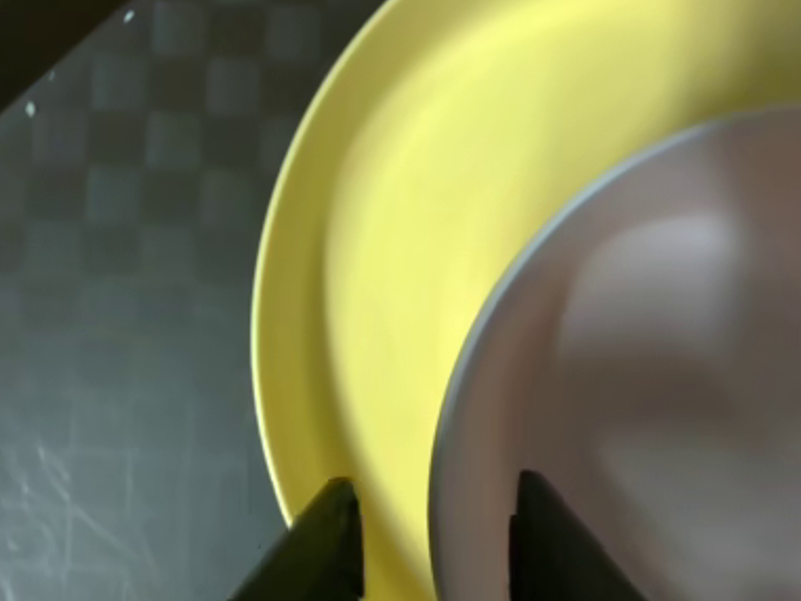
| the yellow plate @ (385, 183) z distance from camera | 0.143 m |
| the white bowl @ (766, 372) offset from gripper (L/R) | 0.063 m to the right |
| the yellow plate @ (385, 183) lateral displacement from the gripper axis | 0.008 m to the left |
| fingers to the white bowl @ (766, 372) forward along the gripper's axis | 0.036 m |
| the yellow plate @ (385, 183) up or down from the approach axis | up |
